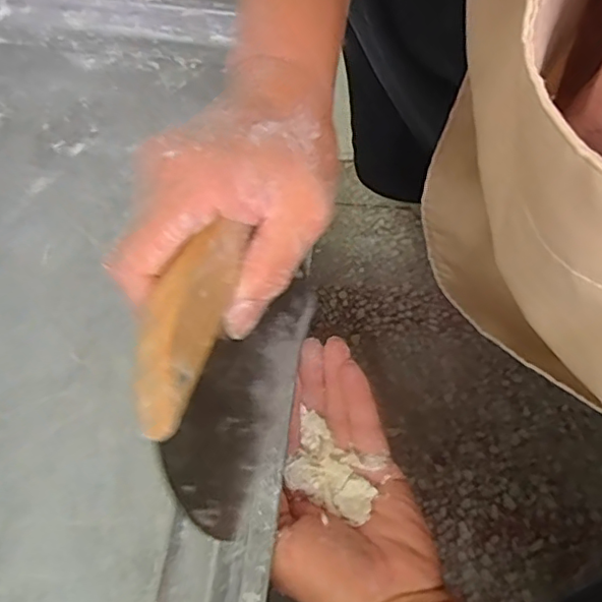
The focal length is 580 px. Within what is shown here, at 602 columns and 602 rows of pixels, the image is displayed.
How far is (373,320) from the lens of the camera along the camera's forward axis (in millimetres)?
686

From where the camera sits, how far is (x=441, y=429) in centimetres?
62.0

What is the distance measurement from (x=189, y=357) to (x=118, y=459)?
0.155m

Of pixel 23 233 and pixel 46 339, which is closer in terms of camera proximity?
pixel 46 339

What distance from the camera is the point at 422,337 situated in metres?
0.673

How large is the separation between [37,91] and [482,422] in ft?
1.768

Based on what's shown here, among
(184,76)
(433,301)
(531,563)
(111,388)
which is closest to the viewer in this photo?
(111,388)

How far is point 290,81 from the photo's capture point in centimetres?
25.6

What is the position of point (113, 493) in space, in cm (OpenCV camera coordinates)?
(-10.6, 10.8, 32.5)

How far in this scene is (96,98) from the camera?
1.591ft

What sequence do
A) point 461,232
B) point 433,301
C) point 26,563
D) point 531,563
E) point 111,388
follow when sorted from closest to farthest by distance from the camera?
1. point 26,563
2. point 111,388
3. point 461,232
4. point 531,563
5. point 433,301

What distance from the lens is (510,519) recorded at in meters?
0.572

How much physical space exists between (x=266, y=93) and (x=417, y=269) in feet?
1.641

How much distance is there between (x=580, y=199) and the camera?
11.9 cm

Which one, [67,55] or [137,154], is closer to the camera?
[137,154]

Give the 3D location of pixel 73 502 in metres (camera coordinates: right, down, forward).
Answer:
(-0.127, 0.113, 0.322)

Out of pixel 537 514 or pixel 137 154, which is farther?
pixel 537 514

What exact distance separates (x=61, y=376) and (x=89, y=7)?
350mm

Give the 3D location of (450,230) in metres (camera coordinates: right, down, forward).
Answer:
(0.108, -0.051, 0.414)

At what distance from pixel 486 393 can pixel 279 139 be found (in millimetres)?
482

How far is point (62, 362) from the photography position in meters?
0.364

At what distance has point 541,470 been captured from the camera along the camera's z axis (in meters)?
0.594

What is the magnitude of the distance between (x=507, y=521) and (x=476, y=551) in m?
0.045
